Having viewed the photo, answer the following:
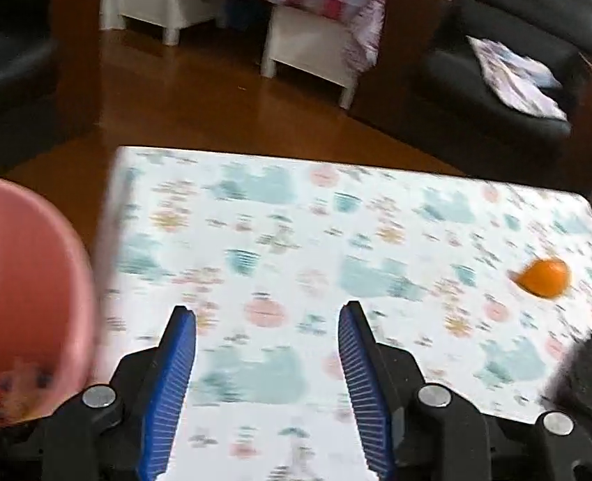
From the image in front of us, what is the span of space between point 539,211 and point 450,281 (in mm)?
188

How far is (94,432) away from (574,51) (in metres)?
1.92

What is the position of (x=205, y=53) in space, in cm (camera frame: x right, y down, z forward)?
(-40.4, -84.3, 178.1)

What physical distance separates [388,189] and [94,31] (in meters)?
0.99

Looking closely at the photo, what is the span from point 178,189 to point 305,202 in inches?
4.00

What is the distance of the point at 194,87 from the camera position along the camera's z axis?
4.963 ft

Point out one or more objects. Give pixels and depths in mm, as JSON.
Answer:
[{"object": "patterned tablecloth", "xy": [301, 233], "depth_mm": 321}]

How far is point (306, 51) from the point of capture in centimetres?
155.7

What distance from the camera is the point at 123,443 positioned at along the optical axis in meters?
0.07

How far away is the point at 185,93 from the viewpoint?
1469mm

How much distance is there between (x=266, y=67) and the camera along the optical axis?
1.67 metres

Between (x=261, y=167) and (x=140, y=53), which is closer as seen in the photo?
(x=261, y=167)

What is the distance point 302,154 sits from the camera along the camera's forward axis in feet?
4.34

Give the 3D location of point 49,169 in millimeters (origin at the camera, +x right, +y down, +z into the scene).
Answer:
(-664, -182, 1011)

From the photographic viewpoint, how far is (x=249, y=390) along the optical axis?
0.739 ft

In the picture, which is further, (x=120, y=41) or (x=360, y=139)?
(x=120, y=41)

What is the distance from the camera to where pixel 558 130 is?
1148 millimetres

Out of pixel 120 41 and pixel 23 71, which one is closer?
pixel 23 71
